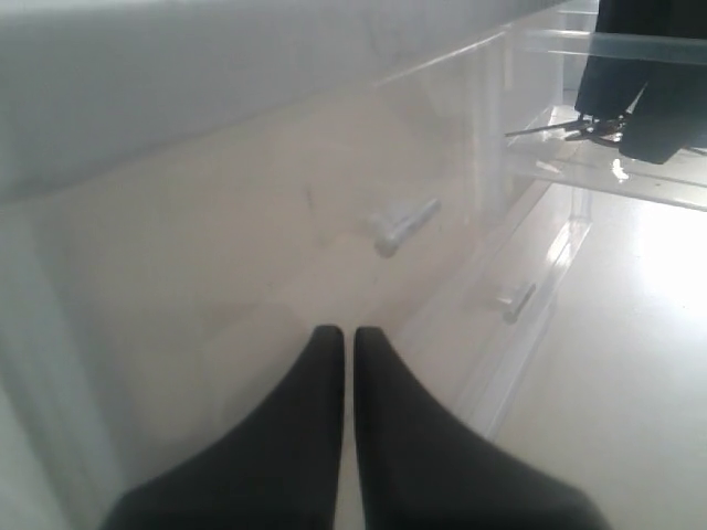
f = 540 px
**Question:** Compute the depth of the spot at (413, 445) in camera coordinates. Answer in m. Tell me briefly.
**Answer:** Roughly 0.070 metres.

**Question:** Checking: how far is the spot at (704, 377) from my camera right now in m? Tell me briefly.
**Answer:** Approximately 0.327 metres.

**Question:** distance from camera to the spot at (359, 382) in m? Tell me briefly.
**Answer:** Close to 0.092 metres.

**Question:** What is the distance between the camera and the spot at (432, 453) in m? Tell me briefly.
**Answer:** Close to 0.067 metres.

**Question:** In this picture, how far from the camera is the spot at (482, 464) in m? Tell me briefly.
**Answer:** Somewhere near 0.064 metres.

**Question:** i need the depth for the spot at (328, 436)
Answer in m. Tell me briefly.
**Answer:** Somewhere near 0.072 metres.

